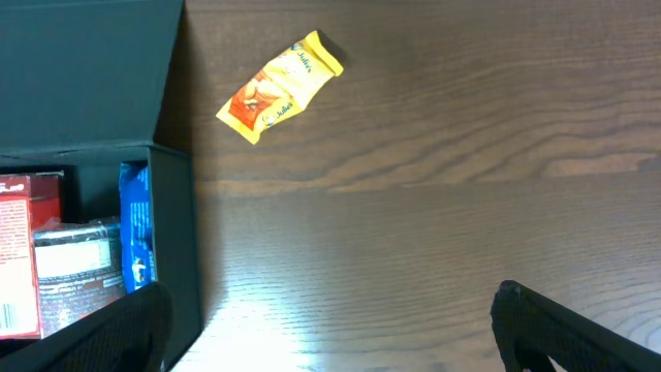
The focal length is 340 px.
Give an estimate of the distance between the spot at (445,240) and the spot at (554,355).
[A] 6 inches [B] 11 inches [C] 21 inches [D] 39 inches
B
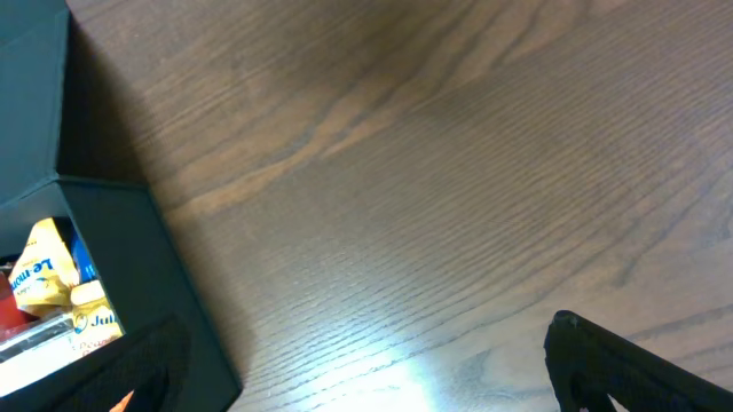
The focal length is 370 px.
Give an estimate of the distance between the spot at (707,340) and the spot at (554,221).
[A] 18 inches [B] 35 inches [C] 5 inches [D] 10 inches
C
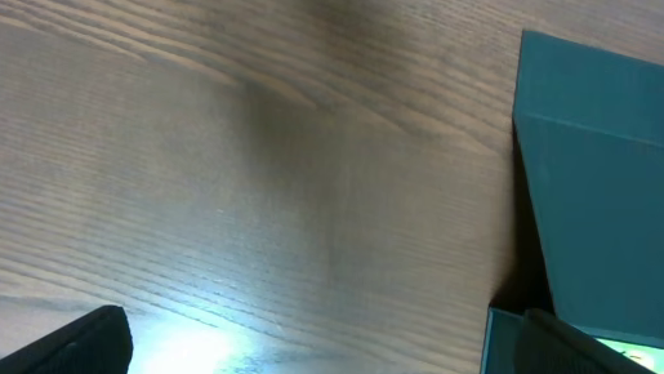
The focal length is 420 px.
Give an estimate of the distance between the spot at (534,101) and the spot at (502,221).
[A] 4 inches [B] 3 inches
A
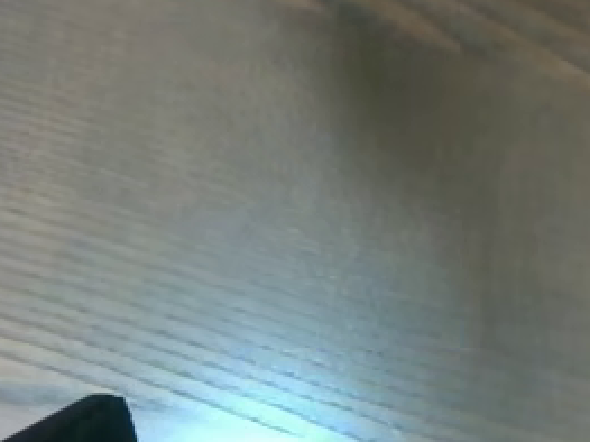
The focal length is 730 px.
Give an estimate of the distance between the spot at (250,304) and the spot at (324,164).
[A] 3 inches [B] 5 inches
A
